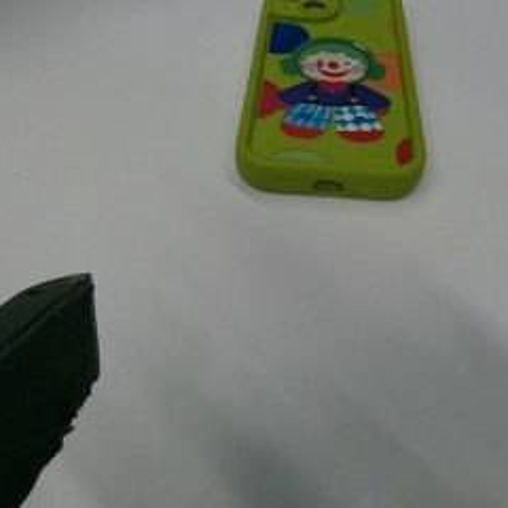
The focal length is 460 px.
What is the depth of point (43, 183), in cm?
18.9
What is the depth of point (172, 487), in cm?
12.4
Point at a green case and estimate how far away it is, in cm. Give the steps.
Pixel: (329, 132)
Opposite edges: (246, 99), (415, 99)
Size in the image = 415 - 246 = 169 px
Actual size ≈ 7.3 cm
Depth = focal length · actual size / size in the image = 460 · 7.3 / 169 = 19.9 cm
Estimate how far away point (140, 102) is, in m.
0.218
